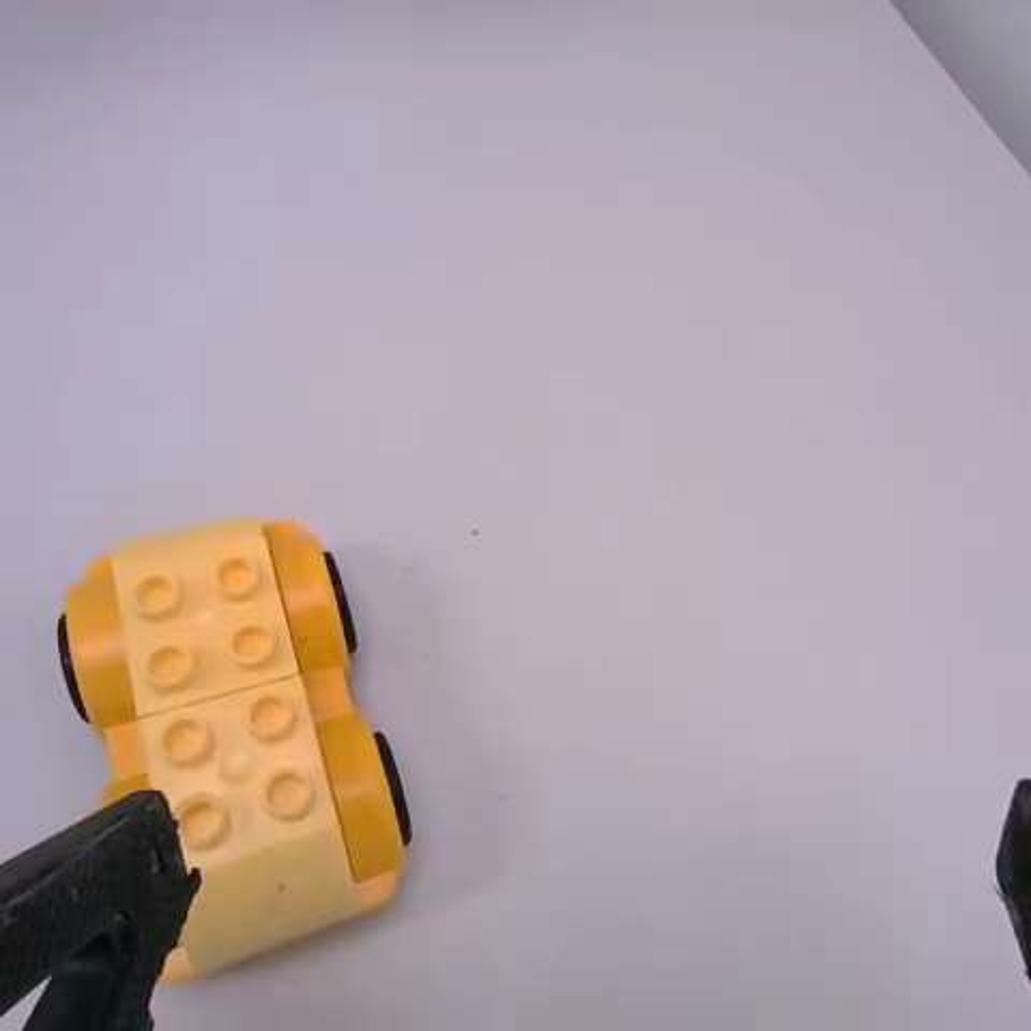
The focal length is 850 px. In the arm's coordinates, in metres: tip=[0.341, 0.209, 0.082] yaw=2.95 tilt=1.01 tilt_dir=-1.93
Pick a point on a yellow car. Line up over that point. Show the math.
Yellow car: at (209, 634)
Going straight down, the gripper lands at: (469, 931)
Gap right in the image ≈ -0.063 m
Gap up in the image ≈ 0.051 m
Image right, in the arm's axes = (cos(yaw), sin(yaw)) = (cos(2.95), sin(2.95)) = (-0.982, 0.190)
Image up, in the arm's axes = (-sin(yaw), cos(yaw)) = (-0.190, -0.982)
Move = gap right * image right + gap up * image up = -0.063 * (-0.982, 0.190) + 0.051 * (-0.190, -0.982) = (0.052, -0.062) m
Goal = tip + move = (0.341, 0.209) + (0.052, -0.062) = (0.393, 0.147) m
Distance to move = sqrt(0.052^2 + (-0.062)^2) = 0.081 m
Lined up before the move (within 0.02 m)? 0.081 >= 0.02, so no
